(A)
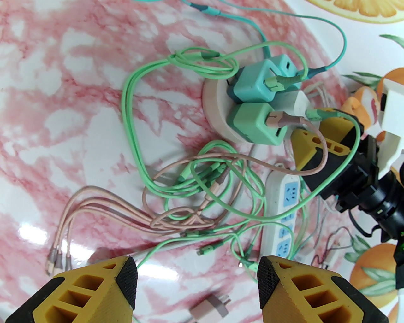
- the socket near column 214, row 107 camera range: 211 mm
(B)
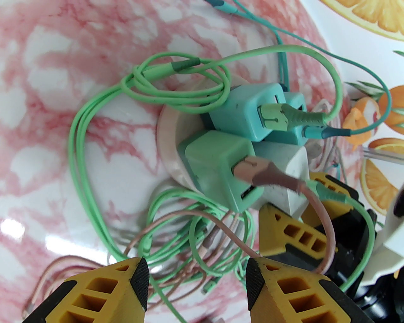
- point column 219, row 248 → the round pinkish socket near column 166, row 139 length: 140 mm
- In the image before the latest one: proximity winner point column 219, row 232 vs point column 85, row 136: Point column 85, row 136
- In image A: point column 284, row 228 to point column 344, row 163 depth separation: 134 mm
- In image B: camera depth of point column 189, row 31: 157 mm
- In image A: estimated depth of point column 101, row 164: 182 mm
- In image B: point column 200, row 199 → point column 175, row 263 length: 72 mm
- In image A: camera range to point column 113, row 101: 183 mm
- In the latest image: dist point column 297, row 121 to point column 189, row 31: 124 mm
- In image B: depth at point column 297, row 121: 98 mm
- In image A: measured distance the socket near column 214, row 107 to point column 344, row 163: 136 mm
